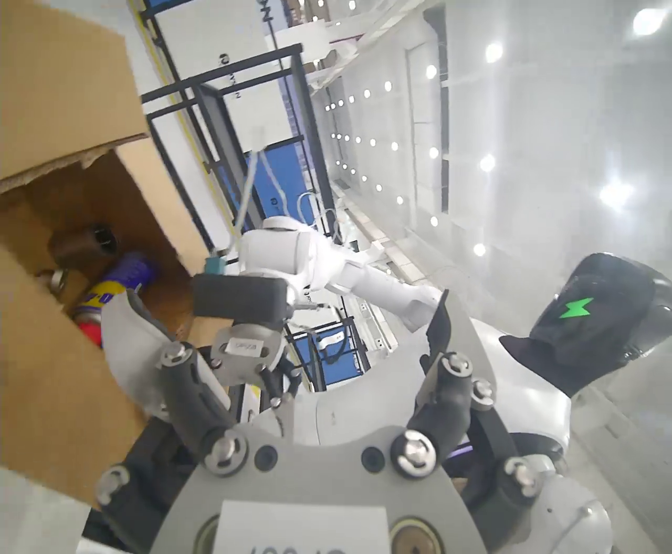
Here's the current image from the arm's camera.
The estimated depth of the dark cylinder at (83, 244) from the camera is 32.3 centimetres.
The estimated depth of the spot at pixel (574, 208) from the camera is 361.4 centimetres.
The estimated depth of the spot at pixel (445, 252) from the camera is 581.0 centimetres.
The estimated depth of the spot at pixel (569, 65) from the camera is 293.3 centimetres.
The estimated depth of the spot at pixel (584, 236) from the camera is 358.0 centimetres.
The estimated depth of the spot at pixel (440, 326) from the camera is 10.7 centimetres.
